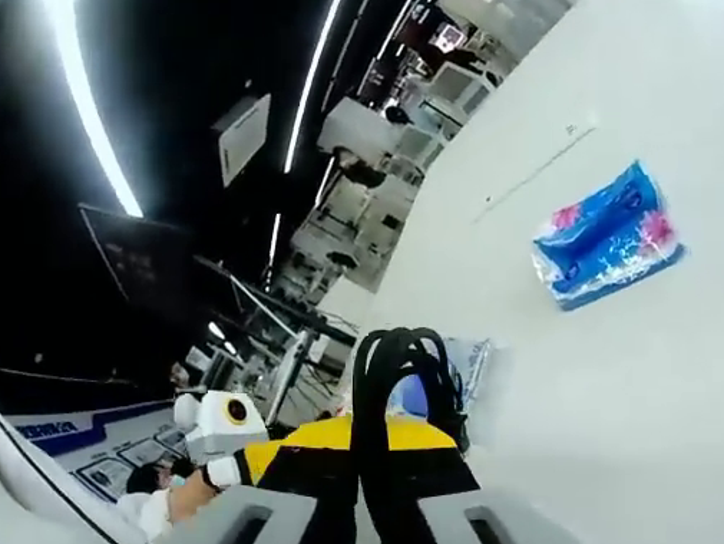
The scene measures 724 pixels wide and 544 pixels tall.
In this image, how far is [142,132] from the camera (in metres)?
1.90

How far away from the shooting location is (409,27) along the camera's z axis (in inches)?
96.83

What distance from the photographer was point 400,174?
3.68m

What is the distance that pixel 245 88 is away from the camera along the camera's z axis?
2.83 metres

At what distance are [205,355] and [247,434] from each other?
4.75m

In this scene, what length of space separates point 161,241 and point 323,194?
5174 mm

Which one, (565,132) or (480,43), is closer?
(565,132)

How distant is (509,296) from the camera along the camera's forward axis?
1.010 ft

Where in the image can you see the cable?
[406, 369]

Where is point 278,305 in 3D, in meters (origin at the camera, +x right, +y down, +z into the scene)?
(-0.251, 0.099, 0.890)

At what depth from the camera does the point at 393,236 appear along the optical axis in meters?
4.95

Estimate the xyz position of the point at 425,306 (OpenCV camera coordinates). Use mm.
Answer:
(112, 61, 529)

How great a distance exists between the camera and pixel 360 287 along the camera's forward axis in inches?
92.92

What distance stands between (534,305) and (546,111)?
0.37 meters

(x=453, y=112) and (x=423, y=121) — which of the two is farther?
(x=423, y=121)

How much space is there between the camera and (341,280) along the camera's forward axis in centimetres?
238.8

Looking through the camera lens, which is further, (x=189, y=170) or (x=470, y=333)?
(x=189, y=170)

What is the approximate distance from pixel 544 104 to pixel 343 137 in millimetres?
5360

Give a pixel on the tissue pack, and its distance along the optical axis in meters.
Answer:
[604, 240], 0.188 meters
